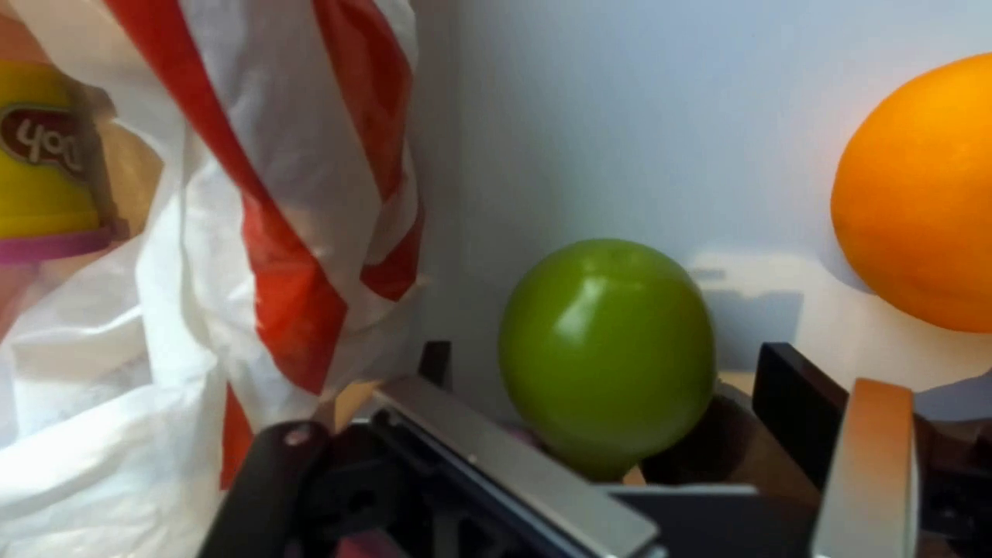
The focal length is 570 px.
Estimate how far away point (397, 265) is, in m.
0.17
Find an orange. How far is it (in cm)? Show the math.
Position in the image: (911, 202)
Edge pixels: (911, 80), (911, 315)
Apparent size = 315 - 80 = 235 px
Real size ≈ 6.7 cm
Depth = focal length · real size / apparent size = 570 · 6.7 / 235 = 16.3 cm
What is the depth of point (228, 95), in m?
0.10
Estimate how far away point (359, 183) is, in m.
0.12
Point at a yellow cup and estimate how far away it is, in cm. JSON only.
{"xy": [49, 219], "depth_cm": 16.5}
